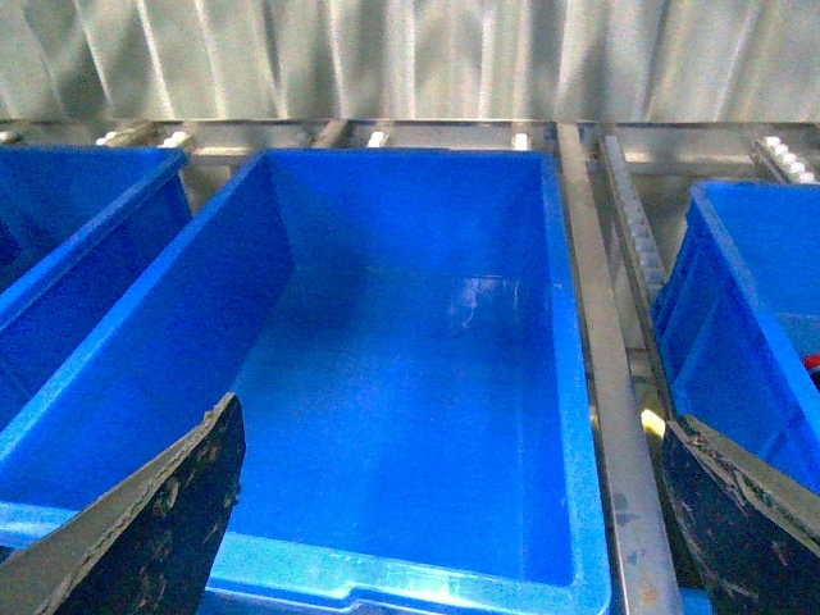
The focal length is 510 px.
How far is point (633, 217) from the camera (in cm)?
72.5
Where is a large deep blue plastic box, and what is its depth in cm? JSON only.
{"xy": [379, 300], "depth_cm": 68.2}
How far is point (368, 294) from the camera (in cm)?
69.4
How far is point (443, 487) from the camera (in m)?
0.460
